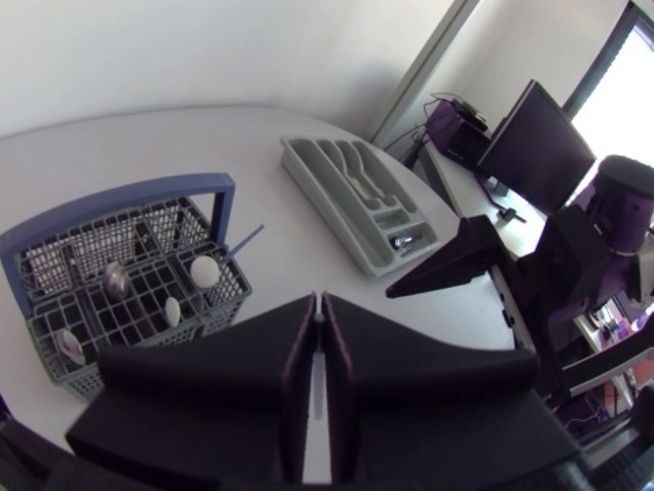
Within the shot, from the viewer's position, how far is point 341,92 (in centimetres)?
103.9

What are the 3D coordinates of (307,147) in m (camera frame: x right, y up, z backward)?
(-0.045, 0.225, -0.691)

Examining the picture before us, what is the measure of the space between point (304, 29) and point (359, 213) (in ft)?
1.774

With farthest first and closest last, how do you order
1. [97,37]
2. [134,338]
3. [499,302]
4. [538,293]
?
1. [499,302]
2. [97,37]
3. [134,338]
4. [538,293]

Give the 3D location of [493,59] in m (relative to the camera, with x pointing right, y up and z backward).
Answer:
(1.182, 1.265, -1.636)

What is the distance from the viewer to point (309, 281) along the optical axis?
50.3 cm

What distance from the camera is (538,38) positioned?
1.361 m

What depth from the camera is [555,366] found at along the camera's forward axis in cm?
14.4

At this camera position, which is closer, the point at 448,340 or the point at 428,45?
the point at 448,340

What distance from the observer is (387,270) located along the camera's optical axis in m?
0.565

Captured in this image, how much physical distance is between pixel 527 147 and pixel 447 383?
1.388 meters

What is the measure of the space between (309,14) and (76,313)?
84.1 centimetres

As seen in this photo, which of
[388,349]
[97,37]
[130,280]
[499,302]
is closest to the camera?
[388,349]

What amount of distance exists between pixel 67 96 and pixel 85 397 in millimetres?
559

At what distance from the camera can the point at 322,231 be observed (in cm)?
59.6

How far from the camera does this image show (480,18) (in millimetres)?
1242

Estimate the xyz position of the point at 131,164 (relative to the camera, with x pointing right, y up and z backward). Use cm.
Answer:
(-35.5, 14.2, -46.6)

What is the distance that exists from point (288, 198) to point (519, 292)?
499mm

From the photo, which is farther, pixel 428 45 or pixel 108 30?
pixel 428 45

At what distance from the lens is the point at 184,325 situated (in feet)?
0.802

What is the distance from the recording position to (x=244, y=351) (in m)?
0.052

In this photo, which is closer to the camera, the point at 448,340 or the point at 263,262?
the point at 263,262

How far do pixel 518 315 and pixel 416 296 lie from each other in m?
0.431
